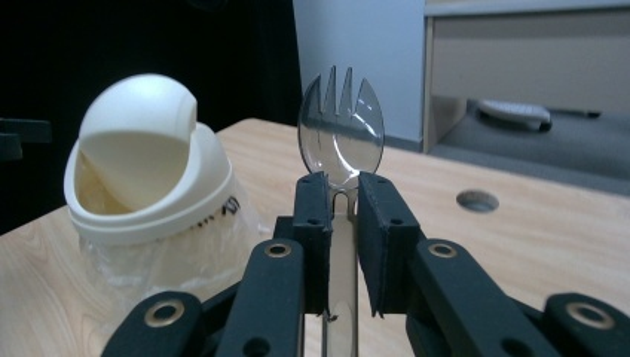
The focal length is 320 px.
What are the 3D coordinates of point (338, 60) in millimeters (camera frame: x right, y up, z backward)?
(131, 652, -1786)

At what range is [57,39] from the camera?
90.6 centimetres

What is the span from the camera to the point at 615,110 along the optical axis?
3.706 ft

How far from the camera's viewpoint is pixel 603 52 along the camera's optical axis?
3.539 feet

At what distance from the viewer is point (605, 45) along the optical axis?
1069 millimetres

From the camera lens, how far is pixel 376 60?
5.328 ft

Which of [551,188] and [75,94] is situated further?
[75,94]

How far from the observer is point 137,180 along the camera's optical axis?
0.870 feet

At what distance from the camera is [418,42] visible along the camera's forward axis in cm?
144.5

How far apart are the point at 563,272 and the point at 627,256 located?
6.7 cm

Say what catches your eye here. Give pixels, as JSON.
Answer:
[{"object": "clear plastic spork", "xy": [341, 125]}]

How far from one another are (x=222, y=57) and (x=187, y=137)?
4.030 ft

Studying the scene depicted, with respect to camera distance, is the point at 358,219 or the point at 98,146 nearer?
the point at 358,219

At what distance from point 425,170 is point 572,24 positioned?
42.04 inches

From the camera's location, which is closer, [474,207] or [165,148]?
[165,148]

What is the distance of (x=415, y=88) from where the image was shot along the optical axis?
1.559 m

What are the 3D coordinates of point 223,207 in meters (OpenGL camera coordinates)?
(-0.076, -0.025, -0.272)

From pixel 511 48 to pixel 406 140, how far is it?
637 millimetres
